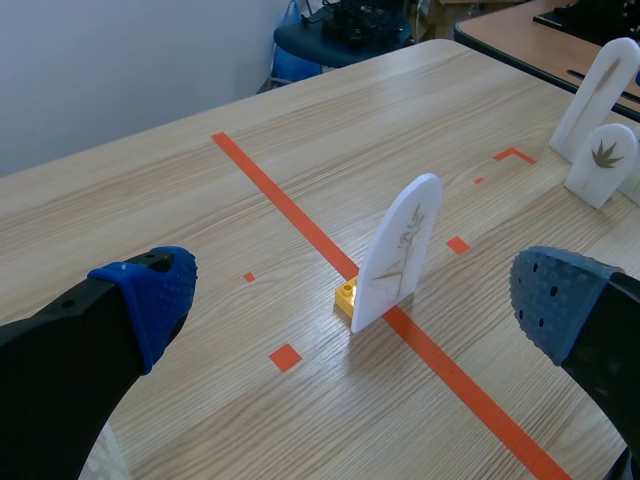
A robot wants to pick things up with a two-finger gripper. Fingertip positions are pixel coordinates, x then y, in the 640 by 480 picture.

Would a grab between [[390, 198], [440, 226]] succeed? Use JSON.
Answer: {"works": true}

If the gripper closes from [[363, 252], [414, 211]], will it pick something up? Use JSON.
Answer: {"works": false, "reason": "finger_hits_object"}

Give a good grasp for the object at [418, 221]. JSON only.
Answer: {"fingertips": [[383, 198], [435, 237]]}

